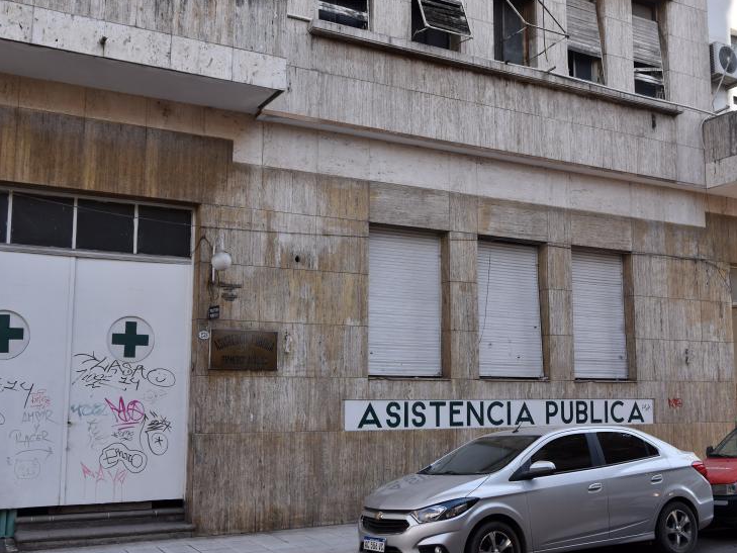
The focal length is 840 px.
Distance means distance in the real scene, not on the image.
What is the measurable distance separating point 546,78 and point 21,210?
893 cm

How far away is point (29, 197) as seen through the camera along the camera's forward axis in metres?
11.3

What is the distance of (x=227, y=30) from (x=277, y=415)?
5344 millimetres

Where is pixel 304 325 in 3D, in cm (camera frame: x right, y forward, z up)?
(-94, 1250, -72)

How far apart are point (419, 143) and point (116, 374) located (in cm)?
594

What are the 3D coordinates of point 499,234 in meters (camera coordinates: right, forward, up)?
(2.26, 14.46, 0.73)

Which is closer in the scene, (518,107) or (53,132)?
(53,132)

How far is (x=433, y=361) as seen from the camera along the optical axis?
45.4 ft

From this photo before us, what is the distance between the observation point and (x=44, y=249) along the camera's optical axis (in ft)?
36.9

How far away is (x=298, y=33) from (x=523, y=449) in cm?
710

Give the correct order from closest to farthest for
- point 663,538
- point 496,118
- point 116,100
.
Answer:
point 663,538, point 116,100, point 496,118

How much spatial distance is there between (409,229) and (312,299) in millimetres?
2262

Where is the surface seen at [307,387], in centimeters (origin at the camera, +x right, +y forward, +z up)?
(-89, 1238, -163)

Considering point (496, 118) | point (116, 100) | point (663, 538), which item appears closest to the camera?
point (663, 538)

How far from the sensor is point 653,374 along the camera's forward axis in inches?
619

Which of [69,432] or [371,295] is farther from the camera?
[371,295]

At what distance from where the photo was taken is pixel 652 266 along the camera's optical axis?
16.0 meters

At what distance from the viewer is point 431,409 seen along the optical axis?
13.3m

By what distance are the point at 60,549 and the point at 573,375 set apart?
8.80 meters

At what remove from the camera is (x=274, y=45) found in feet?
38.2

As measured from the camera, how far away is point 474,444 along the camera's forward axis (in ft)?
33.5

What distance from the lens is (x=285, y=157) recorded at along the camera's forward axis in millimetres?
12740

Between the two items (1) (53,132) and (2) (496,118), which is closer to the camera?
(1) (53,132)
